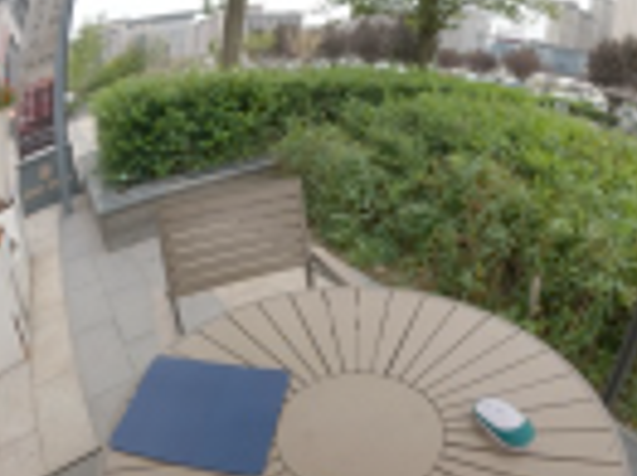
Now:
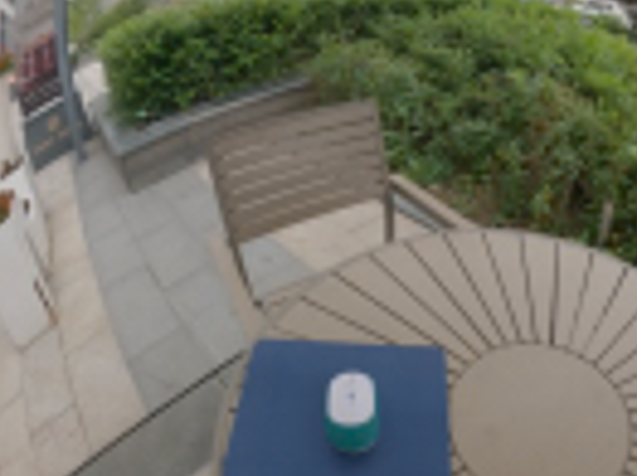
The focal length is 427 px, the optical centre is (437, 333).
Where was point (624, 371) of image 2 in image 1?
[453, 399]
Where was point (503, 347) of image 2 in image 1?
[340, 374]
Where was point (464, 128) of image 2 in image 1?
[408, 211]
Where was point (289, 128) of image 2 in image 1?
[224, 200]
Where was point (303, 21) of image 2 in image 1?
[276, 102]
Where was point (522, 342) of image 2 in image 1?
[359, 372]
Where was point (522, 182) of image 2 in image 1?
[458, 260]
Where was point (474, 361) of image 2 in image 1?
[312, 383]
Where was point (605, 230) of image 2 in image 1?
[534, 304]
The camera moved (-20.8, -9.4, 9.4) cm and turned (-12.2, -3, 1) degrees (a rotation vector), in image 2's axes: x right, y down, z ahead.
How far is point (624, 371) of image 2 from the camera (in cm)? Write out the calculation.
Same point in image 1: (453, 399)
Lens distortion: too large to triangulate
Depth by eye ~ 56.7 cm
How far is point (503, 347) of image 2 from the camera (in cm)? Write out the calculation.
Same point in image 1: (340, 374)
Lens distortion: small
Corrected for the turn = (340, 374) rotated by (12.2, 3, -1) degrees = (363, 284)
Shift in x = 363 - 503 = -140 px
Pixels from centre = 363 - 437 = -74 px
Depth = (focal length * move right - pixels from centre * move ahead) / shift = (427 * (-20.8) - (-74) * 9.4) / (-140) = (-8881.6 - (-695.6)) / (-140) = -8186 / (-140) = 58.5 cm
